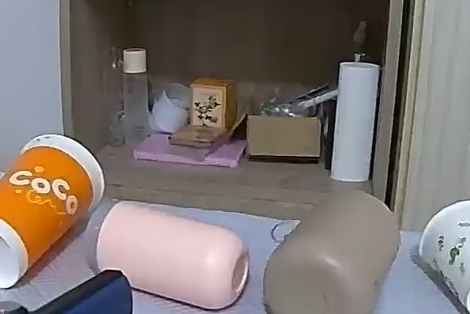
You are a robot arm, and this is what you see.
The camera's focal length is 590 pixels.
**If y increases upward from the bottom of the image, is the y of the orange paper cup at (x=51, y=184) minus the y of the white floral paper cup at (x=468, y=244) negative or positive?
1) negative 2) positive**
2

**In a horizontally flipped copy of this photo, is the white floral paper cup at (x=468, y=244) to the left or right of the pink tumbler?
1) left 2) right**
1

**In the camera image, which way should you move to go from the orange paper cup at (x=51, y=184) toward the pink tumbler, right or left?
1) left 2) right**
2

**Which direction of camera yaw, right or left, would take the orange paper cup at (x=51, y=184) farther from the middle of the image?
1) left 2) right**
2

